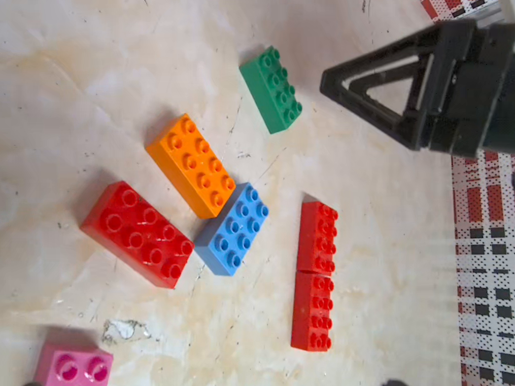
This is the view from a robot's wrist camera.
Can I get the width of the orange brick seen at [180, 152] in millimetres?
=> about 35 mm
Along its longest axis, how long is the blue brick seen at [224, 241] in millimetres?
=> about 65 mm
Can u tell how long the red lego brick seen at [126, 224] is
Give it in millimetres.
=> about 65 mm
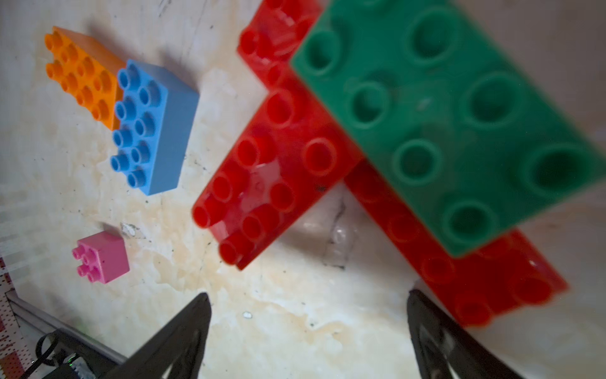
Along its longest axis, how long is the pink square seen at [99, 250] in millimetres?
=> about 41 mm
